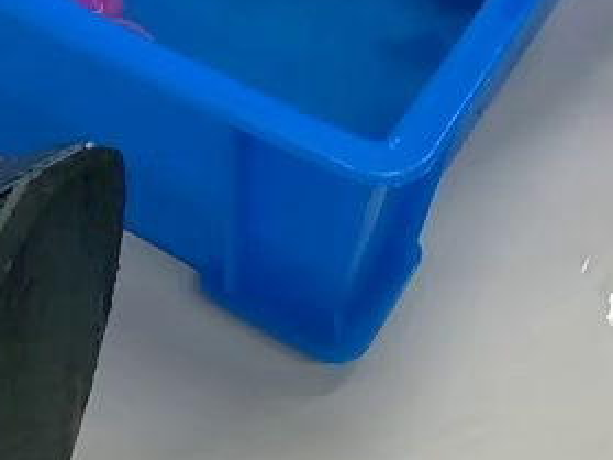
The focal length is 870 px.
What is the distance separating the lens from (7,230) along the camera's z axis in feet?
0.23

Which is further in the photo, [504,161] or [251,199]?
[504,161]

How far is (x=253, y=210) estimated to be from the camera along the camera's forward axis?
181mm

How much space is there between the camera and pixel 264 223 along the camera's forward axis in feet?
0.60

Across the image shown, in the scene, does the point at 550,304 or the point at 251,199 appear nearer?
the point at 251,199

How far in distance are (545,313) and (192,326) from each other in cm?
9.0

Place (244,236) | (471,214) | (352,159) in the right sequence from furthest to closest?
(471,214) → (244,236) → (352,159)

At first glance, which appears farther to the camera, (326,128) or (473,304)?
(473,304)

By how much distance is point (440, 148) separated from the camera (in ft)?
0.52

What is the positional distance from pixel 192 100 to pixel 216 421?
77 mm

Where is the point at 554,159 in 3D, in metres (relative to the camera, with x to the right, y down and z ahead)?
(0.073, -0.021, 0.251)

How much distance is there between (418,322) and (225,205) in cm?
6.2

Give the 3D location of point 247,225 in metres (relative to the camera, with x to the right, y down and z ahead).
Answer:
(-0.013, -0.001, 0.186)

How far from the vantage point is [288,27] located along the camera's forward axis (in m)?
0.25

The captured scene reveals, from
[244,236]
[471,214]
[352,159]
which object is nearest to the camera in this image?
[352,159]

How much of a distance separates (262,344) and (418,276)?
0.04 metres

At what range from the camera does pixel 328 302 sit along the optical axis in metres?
0.19

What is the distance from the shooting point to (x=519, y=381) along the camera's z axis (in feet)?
0.68

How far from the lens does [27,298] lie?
0.230 feet

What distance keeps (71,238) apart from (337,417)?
0.423 feet

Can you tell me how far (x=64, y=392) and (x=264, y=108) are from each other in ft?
0.29

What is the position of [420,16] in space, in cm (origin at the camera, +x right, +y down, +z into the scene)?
(3.5, -6.5, 26.1)

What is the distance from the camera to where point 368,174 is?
15.1 cm
